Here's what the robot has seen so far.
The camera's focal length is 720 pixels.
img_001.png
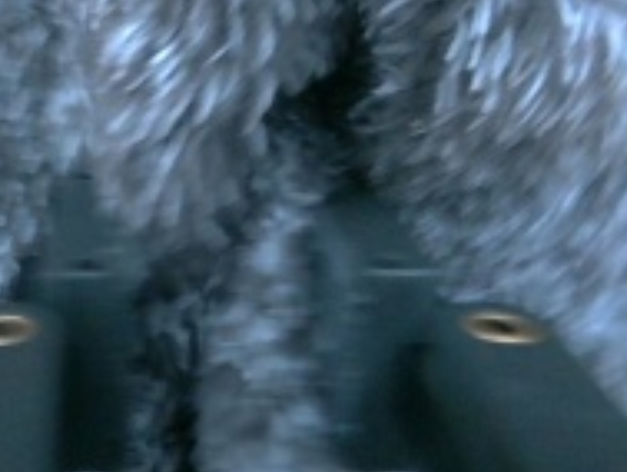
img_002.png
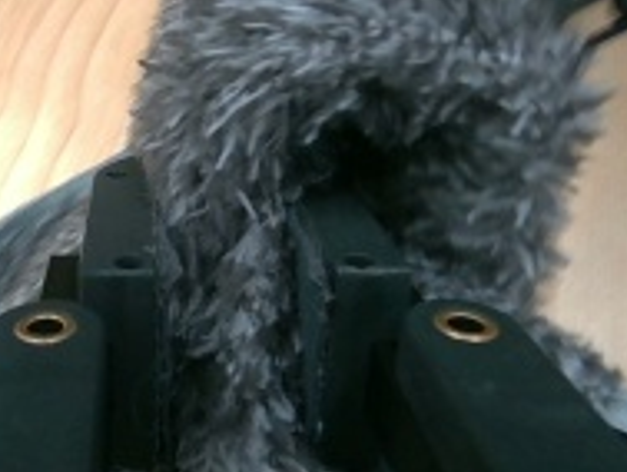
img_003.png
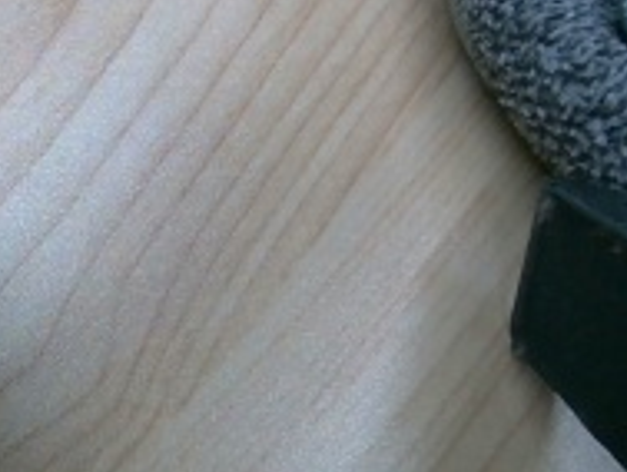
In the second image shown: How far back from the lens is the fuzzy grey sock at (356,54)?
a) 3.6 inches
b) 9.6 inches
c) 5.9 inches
a) 3.6 inches
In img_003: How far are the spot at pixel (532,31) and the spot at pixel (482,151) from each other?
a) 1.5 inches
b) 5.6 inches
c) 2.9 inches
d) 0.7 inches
d) 0.7 inches
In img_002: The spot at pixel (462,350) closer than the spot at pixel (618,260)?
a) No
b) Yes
b) Yes
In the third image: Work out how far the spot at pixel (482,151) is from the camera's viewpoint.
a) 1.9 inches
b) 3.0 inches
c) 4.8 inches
c) 4.8 inches
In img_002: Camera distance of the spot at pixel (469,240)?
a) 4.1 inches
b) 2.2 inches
a) 4.1 inches
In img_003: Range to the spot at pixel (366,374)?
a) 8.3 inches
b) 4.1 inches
b) 4.1 inches
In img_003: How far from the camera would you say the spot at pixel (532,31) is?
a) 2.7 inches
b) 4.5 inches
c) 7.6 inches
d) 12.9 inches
b) 4.5 inches
